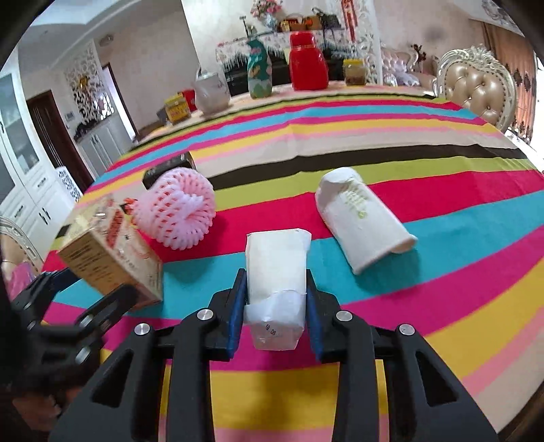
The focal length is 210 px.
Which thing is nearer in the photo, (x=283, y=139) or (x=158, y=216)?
(x=158, y=216)

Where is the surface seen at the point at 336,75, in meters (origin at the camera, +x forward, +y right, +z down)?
(1.773, 0.681, -1.604)

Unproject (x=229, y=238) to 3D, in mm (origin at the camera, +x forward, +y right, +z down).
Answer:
(209, -45, 14)

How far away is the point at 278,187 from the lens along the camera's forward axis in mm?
249

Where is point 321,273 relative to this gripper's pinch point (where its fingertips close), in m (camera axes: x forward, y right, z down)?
(0.030, 0.037, 0.002)

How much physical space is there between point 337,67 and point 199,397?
101.17 inches

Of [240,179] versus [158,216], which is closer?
[158,216]

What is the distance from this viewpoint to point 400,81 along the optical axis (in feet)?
6.037

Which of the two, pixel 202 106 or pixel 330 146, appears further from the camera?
pixel 202 106

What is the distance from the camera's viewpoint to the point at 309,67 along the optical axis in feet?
1.862

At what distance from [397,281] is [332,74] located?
2.367 meters

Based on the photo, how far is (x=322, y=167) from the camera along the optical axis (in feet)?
0.859

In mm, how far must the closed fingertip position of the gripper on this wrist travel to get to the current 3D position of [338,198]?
84

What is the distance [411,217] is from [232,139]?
35.3 centimetres

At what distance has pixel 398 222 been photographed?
0.126 metres

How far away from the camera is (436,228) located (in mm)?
160

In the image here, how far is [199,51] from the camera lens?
1773mm

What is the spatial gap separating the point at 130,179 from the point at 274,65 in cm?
216.7

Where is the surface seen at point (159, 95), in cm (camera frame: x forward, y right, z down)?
(288.2, -209.3, -236.8)

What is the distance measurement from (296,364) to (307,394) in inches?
0.90

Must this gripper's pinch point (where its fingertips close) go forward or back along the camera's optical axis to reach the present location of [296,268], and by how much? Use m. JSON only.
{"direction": "back", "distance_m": 0.020}

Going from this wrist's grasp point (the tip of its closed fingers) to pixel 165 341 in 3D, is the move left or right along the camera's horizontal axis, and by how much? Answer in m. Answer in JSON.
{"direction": "left", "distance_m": 0.044}

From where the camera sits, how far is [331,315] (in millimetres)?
81

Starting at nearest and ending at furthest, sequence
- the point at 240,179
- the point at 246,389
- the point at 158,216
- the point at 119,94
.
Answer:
the point at 246,389 < the point at 158,216 < the point at 240,179 < the point at 119,94

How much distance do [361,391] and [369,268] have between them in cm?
12.4

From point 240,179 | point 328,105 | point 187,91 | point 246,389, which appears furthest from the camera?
point 187,91

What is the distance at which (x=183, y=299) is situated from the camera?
168 mm
